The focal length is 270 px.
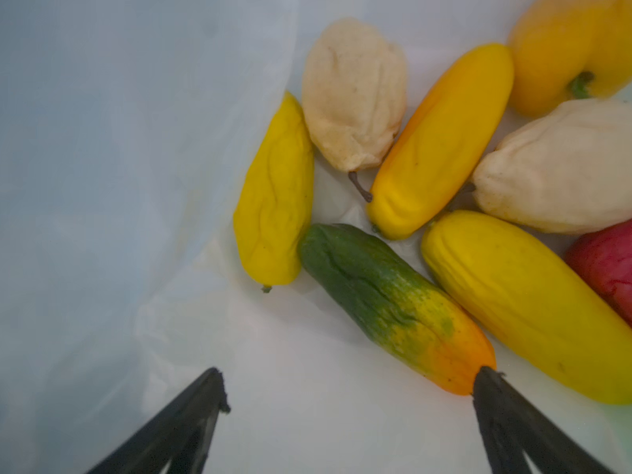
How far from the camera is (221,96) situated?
22.7 cm

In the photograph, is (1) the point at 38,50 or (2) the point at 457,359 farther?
(1) the point at 38,50

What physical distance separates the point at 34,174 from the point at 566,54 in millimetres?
381

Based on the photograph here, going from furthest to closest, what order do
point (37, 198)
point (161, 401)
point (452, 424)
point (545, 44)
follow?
point (37, 198) > point (161, 401) > point (452, 424) > point (545, 44)

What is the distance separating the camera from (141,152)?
22.9 centimetres

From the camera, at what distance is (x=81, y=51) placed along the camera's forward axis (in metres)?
0.255

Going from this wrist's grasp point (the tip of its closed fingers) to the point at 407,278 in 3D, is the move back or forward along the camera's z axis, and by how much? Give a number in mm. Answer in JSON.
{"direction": "forward", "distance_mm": 52}

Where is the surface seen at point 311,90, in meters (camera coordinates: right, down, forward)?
(-0.002, -0.081, 0.156)

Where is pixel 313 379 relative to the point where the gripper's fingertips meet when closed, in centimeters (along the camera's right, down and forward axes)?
(-1.1, 4.1, 8.6)

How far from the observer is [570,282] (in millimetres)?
127

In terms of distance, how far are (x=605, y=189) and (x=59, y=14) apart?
0.438 meters

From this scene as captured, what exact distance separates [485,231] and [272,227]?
4.92 inches

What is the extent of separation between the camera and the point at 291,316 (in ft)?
0.623

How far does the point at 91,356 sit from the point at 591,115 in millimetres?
339

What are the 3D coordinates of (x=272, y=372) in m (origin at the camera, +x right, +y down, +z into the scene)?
(-0.028, 0.087, 0.187)

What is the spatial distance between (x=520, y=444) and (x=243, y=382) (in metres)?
0.165

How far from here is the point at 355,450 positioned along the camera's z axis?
6.70 inches

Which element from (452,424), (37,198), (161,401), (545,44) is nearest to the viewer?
(545,44)

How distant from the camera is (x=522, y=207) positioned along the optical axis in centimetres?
13.1

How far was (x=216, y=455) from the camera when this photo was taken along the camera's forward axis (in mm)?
185

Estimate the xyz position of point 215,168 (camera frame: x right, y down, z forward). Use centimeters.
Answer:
(-7.8, -5.1, 21.7)

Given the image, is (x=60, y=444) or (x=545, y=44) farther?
(x=60, y=444)

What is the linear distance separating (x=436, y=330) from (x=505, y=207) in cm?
7.4

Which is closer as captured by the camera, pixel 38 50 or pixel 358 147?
pixel 358 147

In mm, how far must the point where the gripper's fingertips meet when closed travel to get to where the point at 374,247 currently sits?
79

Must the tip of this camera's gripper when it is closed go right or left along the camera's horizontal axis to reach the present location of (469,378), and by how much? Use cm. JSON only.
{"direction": "right", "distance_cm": 7.3}

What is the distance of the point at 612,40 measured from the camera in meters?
0.115
